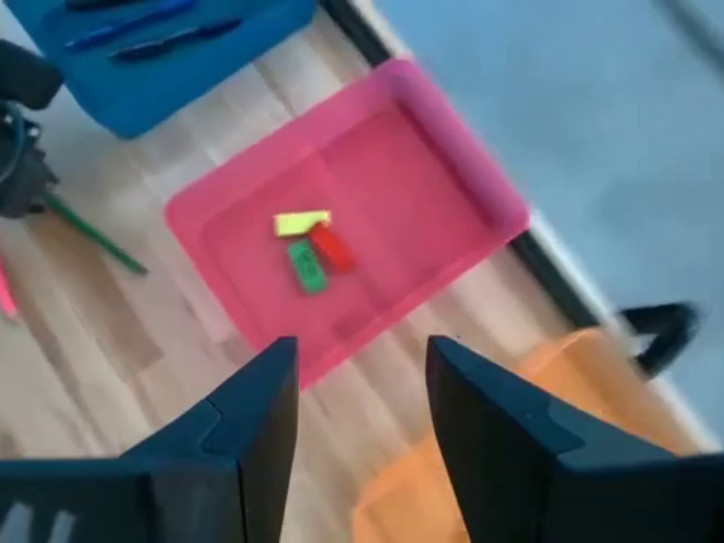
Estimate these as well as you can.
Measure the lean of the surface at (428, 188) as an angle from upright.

88°.

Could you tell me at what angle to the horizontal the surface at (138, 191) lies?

0°.

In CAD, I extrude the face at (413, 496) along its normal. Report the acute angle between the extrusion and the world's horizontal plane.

89°.

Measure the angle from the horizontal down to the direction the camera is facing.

77°.

